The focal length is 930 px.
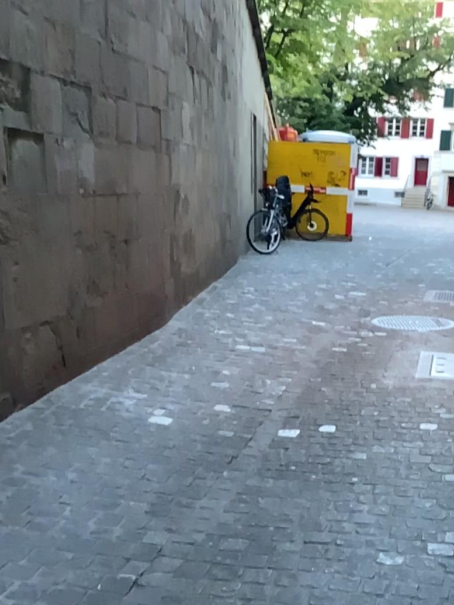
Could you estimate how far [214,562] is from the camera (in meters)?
2.98

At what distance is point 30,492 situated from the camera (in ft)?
11.6

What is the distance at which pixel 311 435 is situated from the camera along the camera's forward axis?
4.31 meters

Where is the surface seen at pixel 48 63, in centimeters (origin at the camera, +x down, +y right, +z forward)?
(-122, -91, 487)

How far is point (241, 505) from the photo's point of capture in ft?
11.3

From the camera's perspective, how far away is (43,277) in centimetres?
484

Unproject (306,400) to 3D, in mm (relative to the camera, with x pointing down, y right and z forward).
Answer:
(521, 421, 4898)

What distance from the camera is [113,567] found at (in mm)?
2939

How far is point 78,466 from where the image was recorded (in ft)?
12.6

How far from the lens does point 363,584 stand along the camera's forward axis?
110 inches

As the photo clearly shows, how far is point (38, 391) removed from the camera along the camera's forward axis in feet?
15.7
